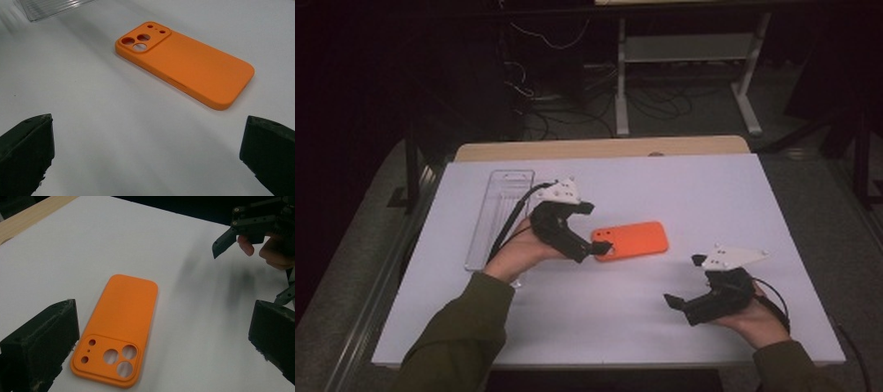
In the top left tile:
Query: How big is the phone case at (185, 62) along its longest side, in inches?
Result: 5.8 in
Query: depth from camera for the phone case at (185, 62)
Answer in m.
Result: 0.211 m
